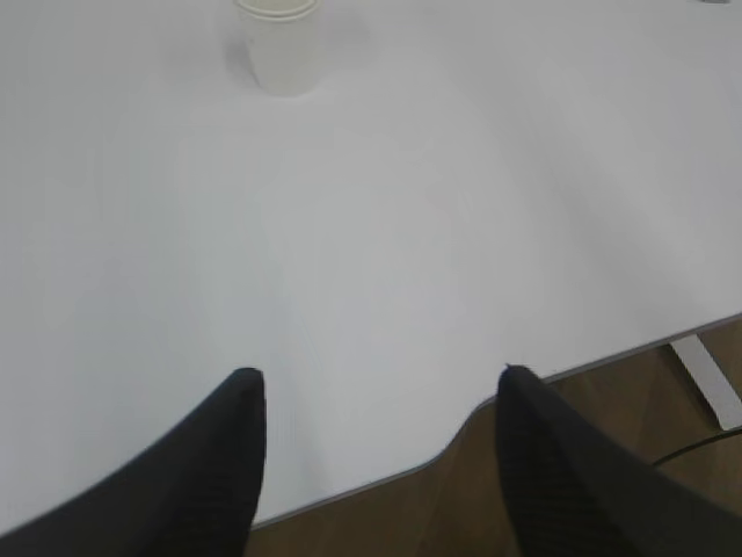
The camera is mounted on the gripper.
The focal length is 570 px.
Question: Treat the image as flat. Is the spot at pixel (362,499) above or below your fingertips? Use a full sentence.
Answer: The spot at pixel (362,499) appears below the fingertips in the image.

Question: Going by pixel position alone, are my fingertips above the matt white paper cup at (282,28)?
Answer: No.

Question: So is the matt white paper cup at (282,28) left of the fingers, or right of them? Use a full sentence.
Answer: Aligning the TCP with the matt white paper cup at (282,28) requires a shift to the left.

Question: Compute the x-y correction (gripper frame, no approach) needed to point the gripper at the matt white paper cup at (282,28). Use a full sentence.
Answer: It's 7.0 centimetres left and 8.0 centimetres up in the gripper's frame.

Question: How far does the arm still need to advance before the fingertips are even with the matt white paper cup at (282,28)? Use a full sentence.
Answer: The along-axis distance from the fingertips to the matt white paper cup at (282,28) works out to 35.1 centimetres.

